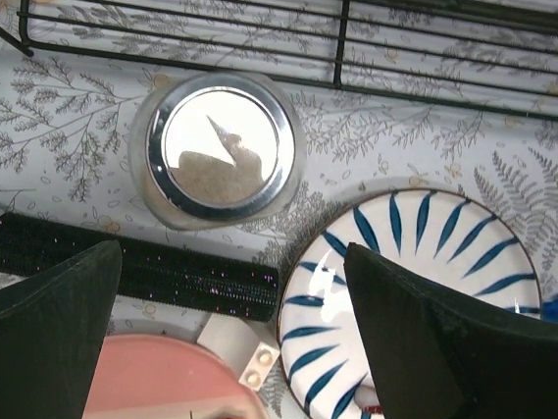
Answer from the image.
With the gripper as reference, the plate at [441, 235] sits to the right.
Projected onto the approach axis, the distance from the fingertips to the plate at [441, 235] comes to 8.6 cm.
